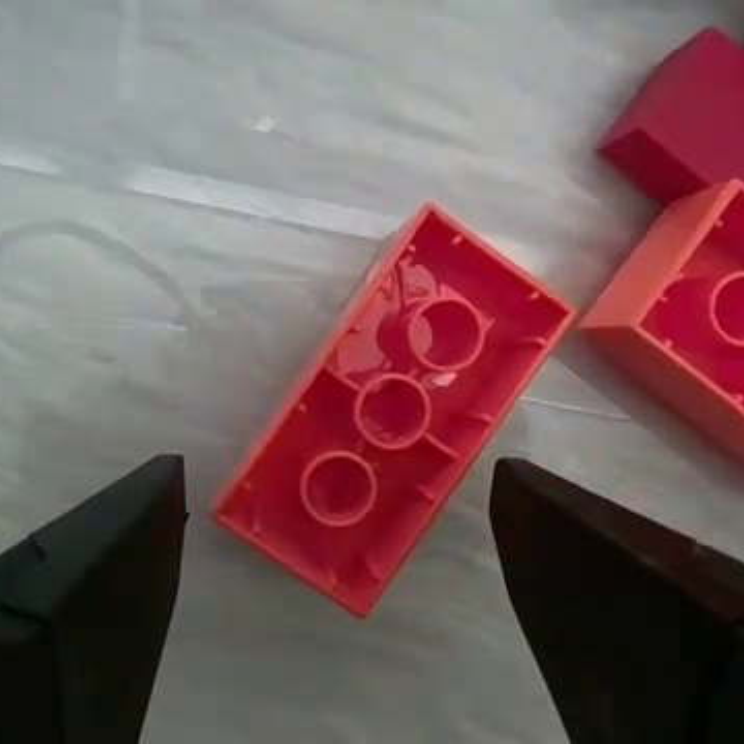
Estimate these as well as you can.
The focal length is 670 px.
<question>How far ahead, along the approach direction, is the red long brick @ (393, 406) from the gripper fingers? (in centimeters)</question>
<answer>1.2 cm</answer>
